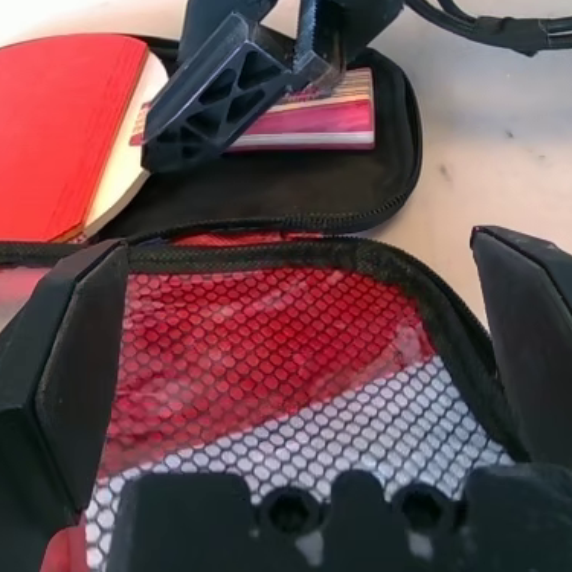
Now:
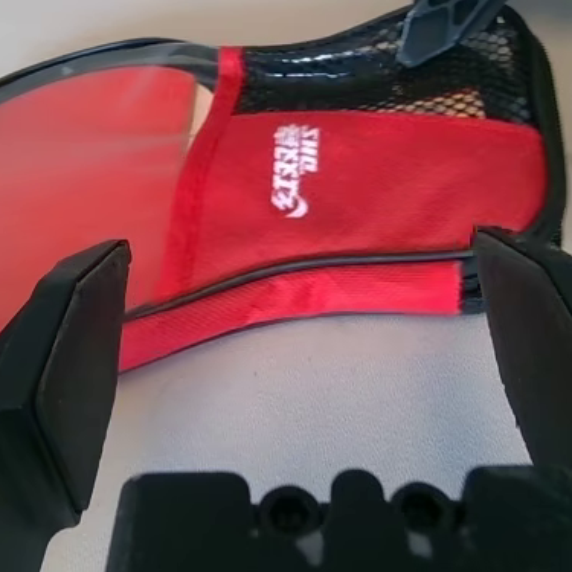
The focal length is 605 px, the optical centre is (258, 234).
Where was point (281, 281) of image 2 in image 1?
moved
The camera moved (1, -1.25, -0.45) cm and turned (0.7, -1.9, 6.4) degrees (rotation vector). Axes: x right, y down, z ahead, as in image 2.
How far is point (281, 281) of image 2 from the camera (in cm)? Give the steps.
Same point in image 1: it moved, so can't triangulate
Estimated depth: about 18.1 cm
